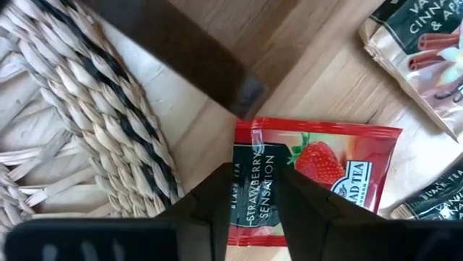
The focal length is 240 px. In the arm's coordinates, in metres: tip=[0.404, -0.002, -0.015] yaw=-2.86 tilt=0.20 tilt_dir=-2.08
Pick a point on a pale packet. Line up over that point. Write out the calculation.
Pale packet: at (424, 54)
Spot straight below the gripper: (254, 173)
Gap right in the picture ≈ 0.063 m
Gap up in the picture ≈ 0.053 m
Picture right, in the arm's axes = (cos(yaw), sin(yaw)) = (cos(-2.86), sin(-2.86)) = (-0.961, -0.278)
Picture up, in the arm's axes = (-sin(yaw), cos(yaw)) = (0.278, -0.961)
Move = gap right × picture right + gap up × picture up = 0.063 × (-0.961, -0.278) + 0.053 × (0.278, -0.961) = (-0.046, -0.068) m
New position = tip + move = (0.404, -0.002) + (-0.046, -0.068) = (0.358, -0.070) m
Length of the move = √((-0.046)² + (-0.068)²) = 0.082 m
Already lined up (within 0.02 m)? 0.082 ≥ 0.02, so no
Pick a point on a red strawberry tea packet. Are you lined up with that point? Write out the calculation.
Red strawberry tea packet: at (318, 161)
Spot straight below the gripper: (254, 173)
Gap right in the picture ≈ 0.026 m
Gap up in the picture ≈ 0.008 m
Picture right, in the arm's axes = (cos(yaw), sin(yaw)) = (cos(-2.86), sin(-2.86)) = (-0.961, -0.278)
Picture up, in the arm's axes = (-sin(yaw), cos(yaw)) = (0.278, -0.961)
Move = gap right × picture right + gap up × picture up = 0.026 × (-0.961, -0.278) + 0.008 × (0.278, -0.961) = (-0.023, -0.015) m
New position = tip + move = (0.404, -0.002) + (-0.023, -0.015) = (0.381, -0.017) m
Length of the move = √((-0.023)² + (-0.015)²) = 0.027 m
Lined up (within 0.02 m)? 0.027 ≥ 0.02, so no
